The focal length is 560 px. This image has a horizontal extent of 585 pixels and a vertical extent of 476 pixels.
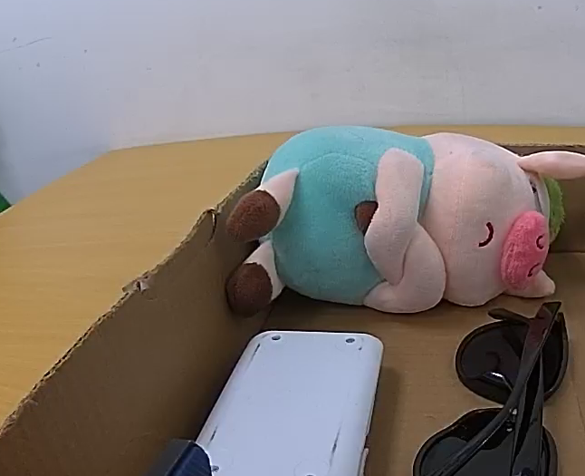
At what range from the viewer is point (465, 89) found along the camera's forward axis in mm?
823

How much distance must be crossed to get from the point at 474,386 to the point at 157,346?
140mm

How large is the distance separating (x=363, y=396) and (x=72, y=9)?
964 millimetres

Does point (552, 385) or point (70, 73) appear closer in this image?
point (552, 385)

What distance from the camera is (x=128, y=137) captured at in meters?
0.99

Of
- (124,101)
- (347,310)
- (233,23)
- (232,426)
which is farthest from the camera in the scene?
(124,101)

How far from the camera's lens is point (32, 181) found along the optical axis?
3.526 ft

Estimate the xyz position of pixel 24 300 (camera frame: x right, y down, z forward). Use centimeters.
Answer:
(-22.4, 4.5, 42.2)

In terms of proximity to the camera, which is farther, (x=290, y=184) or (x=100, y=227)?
(x=100, y=227)

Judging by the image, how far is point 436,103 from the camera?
843 millimetres

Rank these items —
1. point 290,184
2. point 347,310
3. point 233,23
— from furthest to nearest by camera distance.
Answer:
1. point 233,23
2. point 347,310
3. point 290,184

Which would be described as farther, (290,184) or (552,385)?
(290,184)

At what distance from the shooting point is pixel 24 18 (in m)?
0.94

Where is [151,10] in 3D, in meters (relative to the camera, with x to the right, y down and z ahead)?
(-0.255, -0.390, 0.888)

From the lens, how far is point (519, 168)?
286 mm

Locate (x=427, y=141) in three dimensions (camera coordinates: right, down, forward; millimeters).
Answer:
(74, -55, 303)

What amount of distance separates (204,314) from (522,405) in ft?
0.47

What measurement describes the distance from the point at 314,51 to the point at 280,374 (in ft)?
2.37

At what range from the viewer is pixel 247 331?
0.29 meters

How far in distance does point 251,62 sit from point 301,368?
0.74 metres

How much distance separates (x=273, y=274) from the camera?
0.29m

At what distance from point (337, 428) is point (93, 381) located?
8.8 centimetres

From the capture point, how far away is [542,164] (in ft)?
0.93
